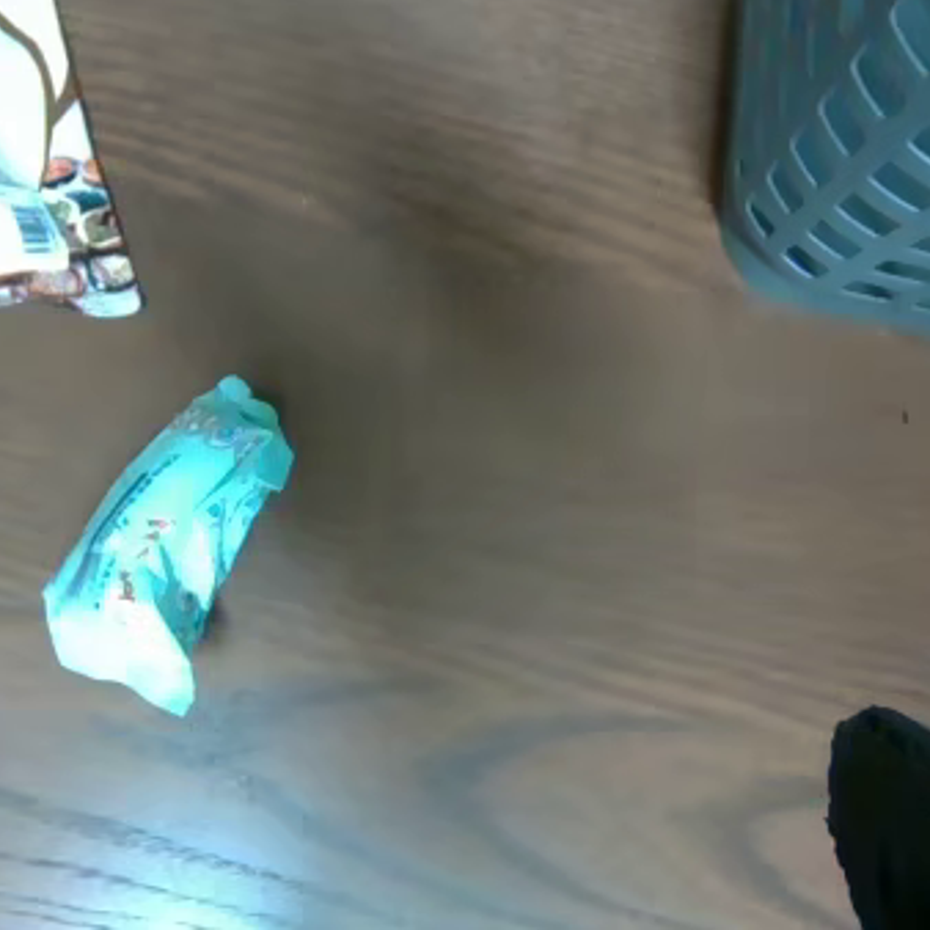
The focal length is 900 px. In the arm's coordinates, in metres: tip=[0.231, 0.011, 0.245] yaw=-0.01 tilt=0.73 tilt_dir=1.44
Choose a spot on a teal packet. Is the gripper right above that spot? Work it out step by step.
Teal packet: pixel (136, 581)
Spot straight below the gripper: (317, 696)
Error right in the picture: about -0.062 m
Error up in the picture: about 0.037 m
Picture right, in the arm's axes = (cos(yaw), sin(yaw)) = (cos(-0.01), sin(-0.01)) = (1.000, -0.010)
Picture up, in the arm's axes = (-sin(yaw), cos(yaw)) = (0.010, 1.000)
Move = error right * picture right + error up * picture up = -0.062 * (1.000, -0.010) + 0.037 * (0.010, 1.000) = (-0.062, 0.038) m
Goal = tip + move = (0.231, 0.011) + (-0.062, 0.038) = (0.169, 0.049) m
Length of the move = sqrt((-0.062)^2 + 0.038^2) = 0.073 m
Lined up (within 0.02 m)? 0.073 >= 0.02, so no
